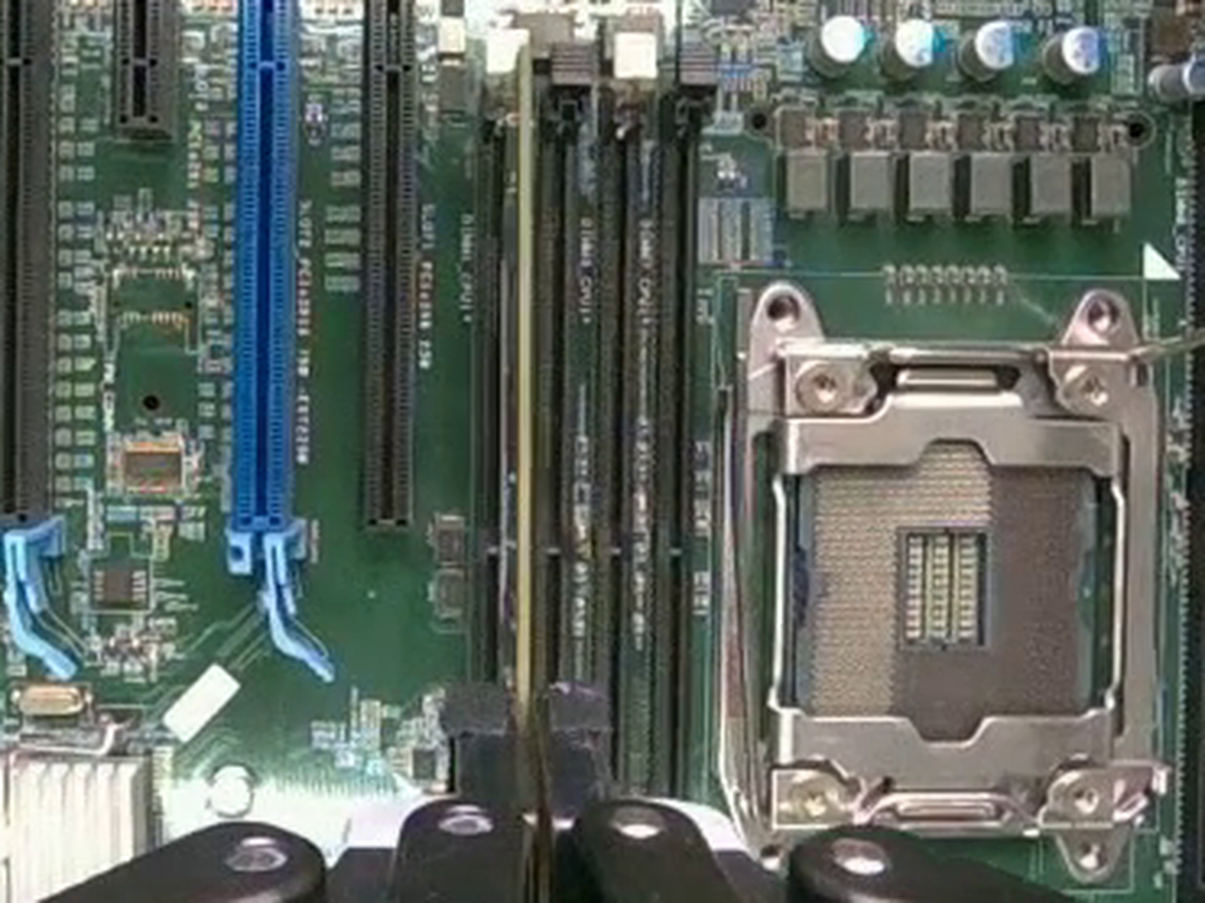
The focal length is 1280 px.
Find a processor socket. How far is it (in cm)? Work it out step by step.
Location: (940, 602)
Opposite edges: (942, 833), (952, 346)
Apparent span = √((952 − 942)² + (833 − 346)²) = 487 px
True span ≈ 8.2 cm
Distance = focal length × true span ÷ apparent span = 1280 × 8.2 ÷ 487 = 21.6 cm
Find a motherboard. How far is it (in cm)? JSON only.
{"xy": [440, 222], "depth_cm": 21.6}
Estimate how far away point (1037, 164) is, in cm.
21.3
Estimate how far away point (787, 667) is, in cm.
21.5
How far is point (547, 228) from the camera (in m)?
0.215
